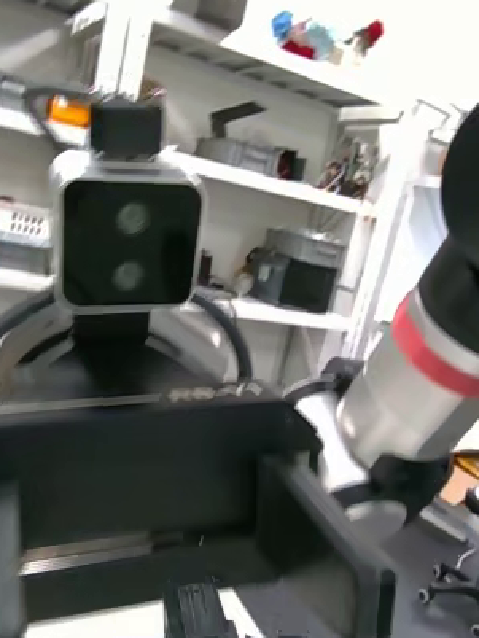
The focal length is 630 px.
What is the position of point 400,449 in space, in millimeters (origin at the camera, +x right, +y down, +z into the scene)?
(106, 86, 408)

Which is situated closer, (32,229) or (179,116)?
(32,229)

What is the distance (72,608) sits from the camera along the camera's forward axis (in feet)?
0.61

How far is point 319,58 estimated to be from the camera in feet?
10.31

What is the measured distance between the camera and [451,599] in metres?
2.78

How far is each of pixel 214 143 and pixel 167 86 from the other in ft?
1.35

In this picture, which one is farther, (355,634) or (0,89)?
(0,89)

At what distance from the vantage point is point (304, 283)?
3.21 meters

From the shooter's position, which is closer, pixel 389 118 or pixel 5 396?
pixel 5 396

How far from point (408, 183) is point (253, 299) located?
0.99 m

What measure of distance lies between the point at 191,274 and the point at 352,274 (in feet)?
10.56

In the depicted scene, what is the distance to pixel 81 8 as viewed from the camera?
2.62 m

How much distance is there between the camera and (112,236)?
0.18 m

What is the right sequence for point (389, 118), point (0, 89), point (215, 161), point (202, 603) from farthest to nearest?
point (389, 118), point (215, 161), point (0, 89), point (202, 603)

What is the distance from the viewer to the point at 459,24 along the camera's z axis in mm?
3534

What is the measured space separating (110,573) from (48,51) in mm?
2911

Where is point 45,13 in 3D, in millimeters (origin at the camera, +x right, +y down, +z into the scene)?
(-808, -1268, 2687)

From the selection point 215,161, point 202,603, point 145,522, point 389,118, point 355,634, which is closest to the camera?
point 202,603

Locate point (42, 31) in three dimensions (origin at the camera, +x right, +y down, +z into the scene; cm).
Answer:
(-82.5, -120.0, 269.3)

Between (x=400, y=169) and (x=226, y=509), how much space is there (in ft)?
10.77

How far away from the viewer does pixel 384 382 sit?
407mm

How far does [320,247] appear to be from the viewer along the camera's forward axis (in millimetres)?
3162

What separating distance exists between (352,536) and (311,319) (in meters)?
3.05
